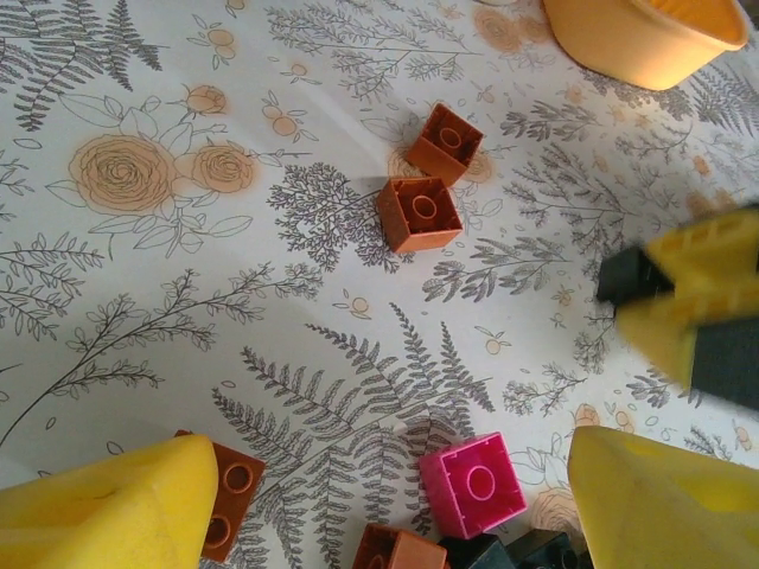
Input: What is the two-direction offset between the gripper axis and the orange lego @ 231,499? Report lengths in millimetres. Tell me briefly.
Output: Go 51 millimeters to the left and 55 millimeters down.
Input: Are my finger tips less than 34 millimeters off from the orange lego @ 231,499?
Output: No
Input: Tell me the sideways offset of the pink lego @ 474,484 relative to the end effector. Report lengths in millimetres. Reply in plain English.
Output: 35 millimeters to the right to line up with the pink lego @ 474,484.
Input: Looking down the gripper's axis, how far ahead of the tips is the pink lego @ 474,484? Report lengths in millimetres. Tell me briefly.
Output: About 62 millimeters along the axis.
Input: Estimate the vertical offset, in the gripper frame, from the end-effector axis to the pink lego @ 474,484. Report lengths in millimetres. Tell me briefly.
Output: Target offset 80 millimeters down.
